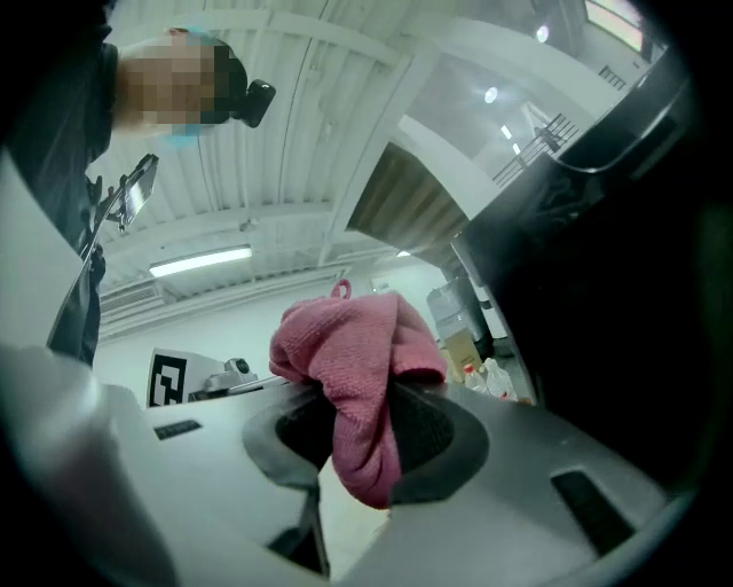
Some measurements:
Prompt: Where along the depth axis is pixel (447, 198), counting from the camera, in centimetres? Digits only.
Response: 194.7

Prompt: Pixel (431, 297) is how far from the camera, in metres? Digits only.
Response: 2.351

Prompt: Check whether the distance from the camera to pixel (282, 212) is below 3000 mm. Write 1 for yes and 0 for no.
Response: 1

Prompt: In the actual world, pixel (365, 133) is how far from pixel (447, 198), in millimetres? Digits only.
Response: 1293

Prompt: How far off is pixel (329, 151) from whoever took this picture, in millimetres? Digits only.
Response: 1450

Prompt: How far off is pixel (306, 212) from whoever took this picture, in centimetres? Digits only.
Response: 187.6

